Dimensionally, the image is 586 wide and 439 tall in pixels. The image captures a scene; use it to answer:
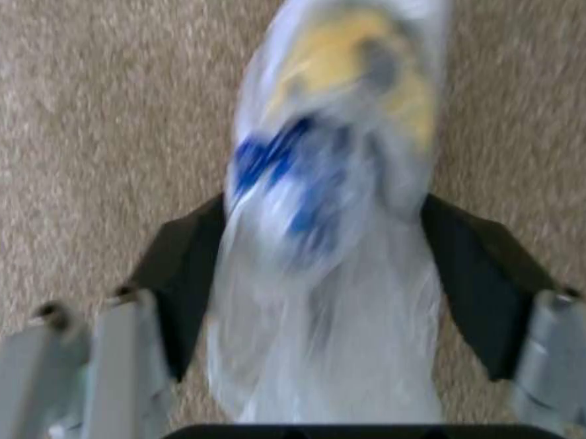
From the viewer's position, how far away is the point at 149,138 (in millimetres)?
137

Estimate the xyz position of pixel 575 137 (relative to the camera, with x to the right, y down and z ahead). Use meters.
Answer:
(0.110, -0.024, 0.121)

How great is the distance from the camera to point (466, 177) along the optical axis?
12.9 cm

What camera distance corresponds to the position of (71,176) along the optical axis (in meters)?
0.14

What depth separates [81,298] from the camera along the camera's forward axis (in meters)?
0.15

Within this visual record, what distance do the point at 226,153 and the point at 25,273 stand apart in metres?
0.11

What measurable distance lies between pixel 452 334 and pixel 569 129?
0.07 meters

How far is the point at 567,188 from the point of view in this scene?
0.12m

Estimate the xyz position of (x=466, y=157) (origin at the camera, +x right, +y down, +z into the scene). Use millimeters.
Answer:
(71, -19, 129)

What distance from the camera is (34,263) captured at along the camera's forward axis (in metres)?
0.15

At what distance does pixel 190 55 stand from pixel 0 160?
99 millimetres

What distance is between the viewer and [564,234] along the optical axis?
124 millimetres

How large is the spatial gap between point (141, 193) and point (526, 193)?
0.16m

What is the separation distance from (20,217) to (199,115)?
0.10m

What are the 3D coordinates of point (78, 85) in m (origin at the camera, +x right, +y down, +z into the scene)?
(-0.093, -0.044, 0.139)

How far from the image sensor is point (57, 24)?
0.450 feet

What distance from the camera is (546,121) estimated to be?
0.12 metres

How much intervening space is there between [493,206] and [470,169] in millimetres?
15
